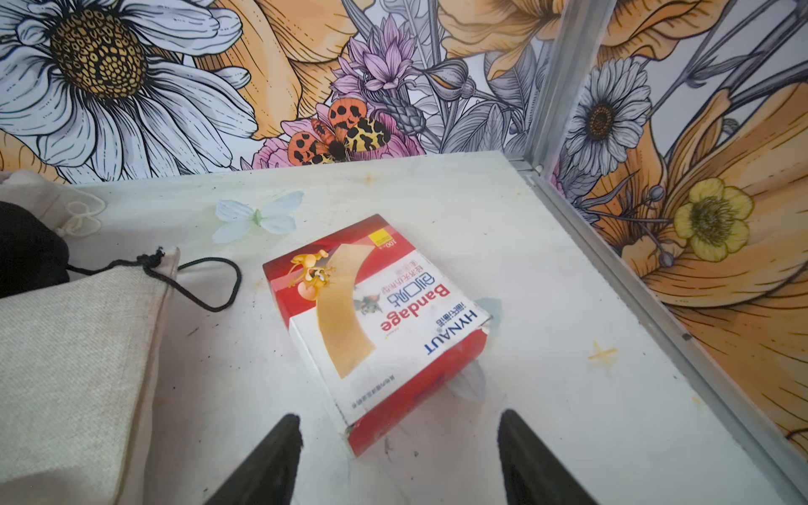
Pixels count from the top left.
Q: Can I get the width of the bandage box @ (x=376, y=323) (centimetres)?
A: Around 10.4 centimetres
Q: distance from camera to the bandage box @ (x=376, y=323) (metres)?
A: Around 0.178 metres
